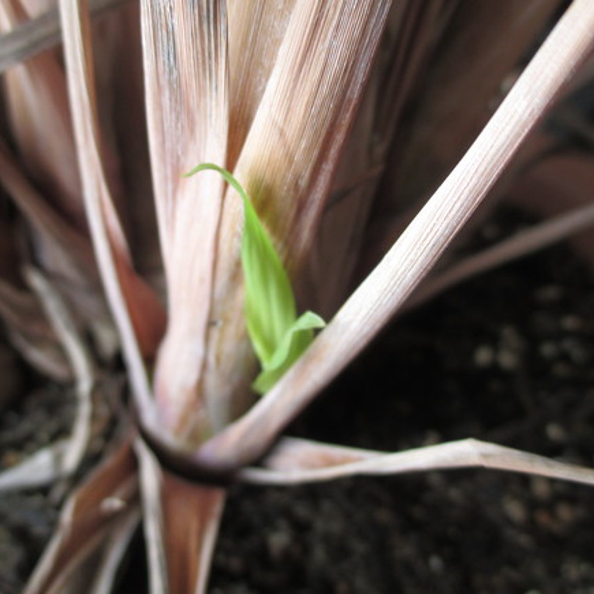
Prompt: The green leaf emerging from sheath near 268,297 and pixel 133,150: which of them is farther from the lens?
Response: pixel 133,150

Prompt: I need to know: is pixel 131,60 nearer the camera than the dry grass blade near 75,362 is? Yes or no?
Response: Yes

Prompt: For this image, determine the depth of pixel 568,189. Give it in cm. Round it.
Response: 19

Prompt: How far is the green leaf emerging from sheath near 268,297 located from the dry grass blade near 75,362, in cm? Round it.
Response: 5

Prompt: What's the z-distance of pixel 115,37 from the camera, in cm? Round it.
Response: 12

